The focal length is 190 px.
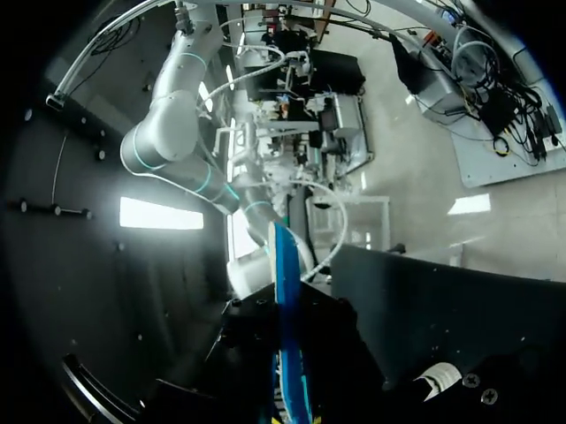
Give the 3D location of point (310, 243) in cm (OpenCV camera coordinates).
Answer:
(16.0, 18.7, 132.9)

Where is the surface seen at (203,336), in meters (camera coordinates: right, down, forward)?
(-2.063, 2.897, 3.538)

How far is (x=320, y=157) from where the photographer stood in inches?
119.25

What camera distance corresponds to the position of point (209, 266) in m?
4.696

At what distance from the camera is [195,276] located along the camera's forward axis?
12.783 ft

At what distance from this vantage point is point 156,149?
257mm

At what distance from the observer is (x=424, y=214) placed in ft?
3.203

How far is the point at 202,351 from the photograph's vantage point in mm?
3215

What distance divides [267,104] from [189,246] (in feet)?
13.209

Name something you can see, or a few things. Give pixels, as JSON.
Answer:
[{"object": "insole", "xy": [285, 291]}]

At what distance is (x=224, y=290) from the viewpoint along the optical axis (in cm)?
518.4

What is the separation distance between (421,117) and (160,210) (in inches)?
107.72

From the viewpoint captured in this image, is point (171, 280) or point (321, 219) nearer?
point (321, 219)

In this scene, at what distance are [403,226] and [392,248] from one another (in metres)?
0.205

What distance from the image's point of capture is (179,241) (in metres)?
3.343

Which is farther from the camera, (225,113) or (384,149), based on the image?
(225,113)

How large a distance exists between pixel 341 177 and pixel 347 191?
246 millimetres
